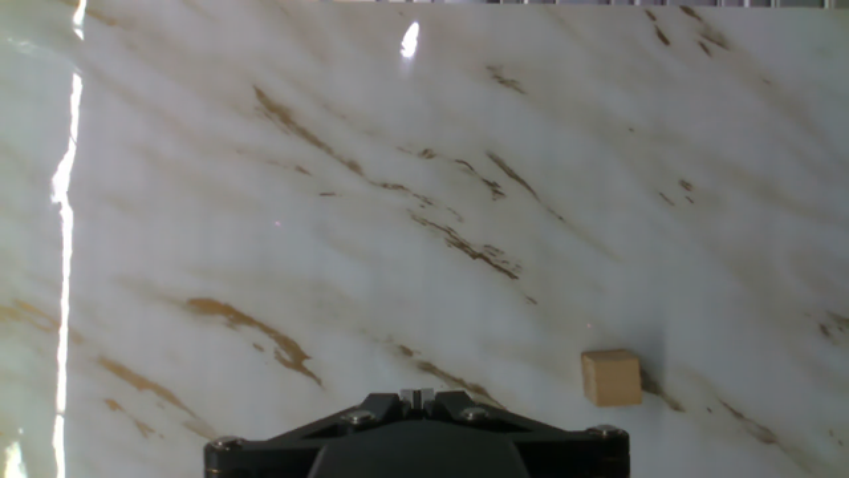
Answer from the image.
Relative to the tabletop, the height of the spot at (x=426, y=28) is 0.0 cm.
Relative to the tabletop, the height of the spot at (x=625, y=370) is 3.2 cm.
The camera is 42.0 cm above the tabletop.
